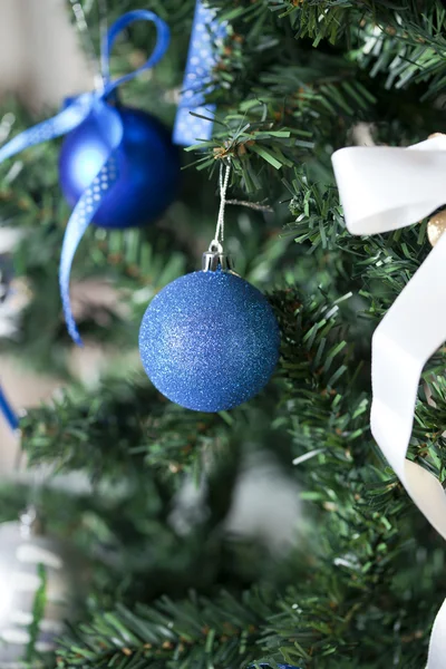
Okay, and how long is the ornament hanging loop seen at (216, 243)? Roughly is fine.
Approximately 5 centimetres

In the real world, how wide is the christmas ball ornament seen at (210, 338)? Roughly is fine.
Approximately 6 centimetres

